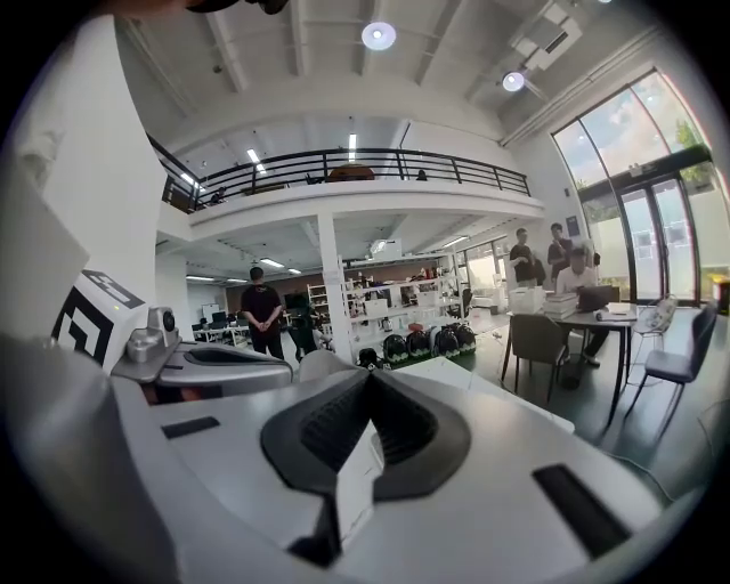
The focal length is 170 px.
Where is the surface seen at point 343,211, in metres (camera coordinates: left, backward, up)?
(0.378, -2.457, 1.125)

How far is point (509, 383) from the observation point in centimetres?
136.1

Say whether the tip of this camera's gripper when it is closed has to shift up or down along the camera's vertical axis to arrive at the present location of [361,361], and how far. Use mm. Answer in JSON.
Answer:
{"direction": "down", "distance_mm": 990}

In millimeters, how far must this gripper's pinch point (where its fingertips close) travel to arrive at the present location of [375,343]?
2627

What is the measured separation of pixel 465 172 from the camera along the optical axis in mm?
3042

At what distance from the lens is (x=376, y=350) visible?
2592 mm

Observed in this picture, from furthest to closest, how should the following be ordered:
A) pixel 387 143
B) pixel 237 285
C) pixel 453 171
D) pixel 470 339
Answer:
1. pixel 237 285
2. pixel 387 143
3. pixel 453 171
4. pixel 470 339

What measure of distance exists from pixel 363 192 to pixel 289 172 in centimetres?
145.1

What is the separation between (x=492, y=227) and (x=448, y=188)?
3.271 metres

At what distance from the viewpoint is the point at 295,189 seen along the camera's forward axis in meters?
2.259

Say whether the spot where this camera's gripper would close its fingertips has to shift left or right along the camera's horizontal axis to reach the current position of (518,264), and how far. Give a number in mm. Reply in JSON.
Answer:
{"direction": "right", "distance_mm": 2698}

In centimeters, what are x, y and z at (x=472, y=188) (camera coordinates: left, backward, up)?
(-194.8, -270.6, 183.8)

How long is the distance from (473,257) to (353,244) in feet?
15.567

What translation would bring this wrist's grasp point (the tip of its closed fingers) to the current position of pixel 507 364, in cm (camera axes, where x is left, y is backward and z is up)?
(-143.6, -131.2, -75.7)

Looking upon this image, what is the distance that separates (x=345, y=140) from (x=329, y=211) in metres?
3.841

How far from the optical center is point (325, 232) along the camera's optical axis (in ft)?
7.921

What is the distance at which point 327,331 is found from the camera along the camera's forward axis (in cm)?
424.4

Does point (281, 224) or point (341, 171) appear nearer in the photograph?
point (281, 224)

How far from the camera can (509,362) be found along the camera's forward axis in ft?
5.838

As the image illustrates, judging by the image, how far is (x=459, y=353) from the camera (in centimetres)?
215.9

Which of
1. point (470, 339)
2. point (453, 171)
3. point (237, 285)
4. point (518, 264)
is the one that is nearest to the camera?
point (470, 339)

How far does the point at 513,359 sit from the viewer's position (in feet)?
5.873

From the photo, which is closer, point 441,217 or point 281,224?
point 281,224

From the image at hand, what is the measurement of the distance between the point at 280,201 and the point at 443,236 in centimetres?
457.5

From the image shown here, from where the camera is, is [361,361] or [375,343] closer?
[361,361]

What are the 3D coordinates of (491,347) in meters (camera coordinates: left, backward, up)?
(-1.912, -2.298, -0.957)

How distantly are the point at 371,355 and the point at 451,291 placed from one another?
217.9cm
